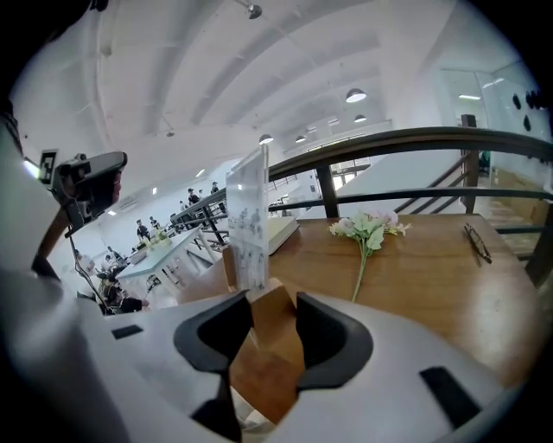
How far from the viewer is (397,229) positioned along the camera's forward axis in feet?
0.94

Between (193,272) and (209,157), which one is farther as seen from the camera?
(209,157)

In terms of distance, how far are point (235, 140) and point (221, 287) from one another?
5.85 meters

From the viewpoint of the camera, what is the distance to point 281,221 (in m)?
0.56

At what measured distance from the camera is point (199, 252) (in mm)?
2539

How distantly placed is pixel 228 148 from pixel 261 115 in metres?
1.83

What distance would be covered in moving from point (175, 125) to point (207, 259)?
14.245 feet

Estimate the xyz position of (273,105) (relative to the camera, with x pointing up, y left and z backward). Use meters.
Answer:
(4.353, 0.091, -3.764)

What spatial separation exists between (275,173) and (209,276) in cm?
56.0

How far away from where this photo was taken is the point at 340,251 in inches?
13.33

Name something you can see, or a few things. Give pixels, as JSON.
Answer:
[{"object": "card stand", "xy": [251, 242]}]

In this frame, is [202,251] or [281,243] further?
[202,251]

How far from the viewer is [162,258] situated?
0.86m

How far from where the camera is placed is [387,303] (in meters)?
0.17

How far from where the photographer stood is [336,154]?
44.1cm

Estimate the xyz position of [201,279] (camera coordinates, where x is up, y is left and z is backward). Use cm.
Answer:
(-20.9, 29.2, -45.3)

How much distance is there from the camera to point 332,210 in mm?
578
